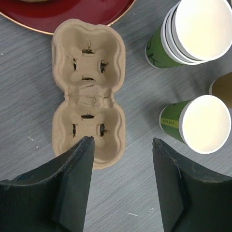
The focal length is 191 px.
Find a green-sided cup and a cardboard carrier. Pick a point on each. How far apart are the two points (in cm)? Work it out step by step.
Green-sided cup: at (204, 123), depth ≈ 28.5 cm
Cardboard carrier: at (88, 87), depth ≈ 26.8 cm
Difference across the image ≈ 17.8 cm
Depth difference = 28.5 - 26.8 = 1.7 cm
Straight-line distance = √(difference across the image² + depth difference²) = √(17.8² + 1.7²) = 17.9 cm
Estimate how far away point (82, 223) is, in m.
0.112
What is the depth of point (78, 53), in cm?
30.7
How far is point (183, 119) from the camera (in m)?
0.275
